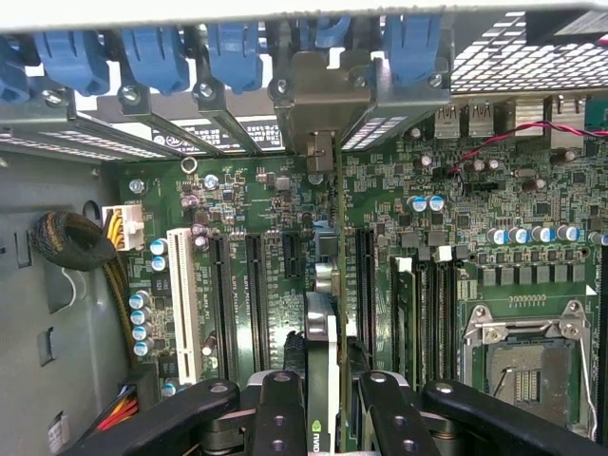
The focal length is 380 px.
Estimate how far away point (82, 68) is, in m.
0.087
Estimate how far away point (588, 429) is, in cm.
22.4
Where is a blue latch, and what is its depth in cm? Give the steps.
Pixel: (156, 56)
Edge pixels: (130, 66), (180, 51)
Size in the image = sqrt((180 - 130)**2 + (66 - 51)**2) = 52 px
Real size ~ 1.2 cm
Depth = focal length * real size / size in the image = 380 * 1.2 / 52 = 8.8 cm
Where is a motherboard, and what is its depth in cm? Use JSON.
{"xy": [455, 218], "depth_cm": 21.2}
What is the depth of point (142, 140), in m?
0.144
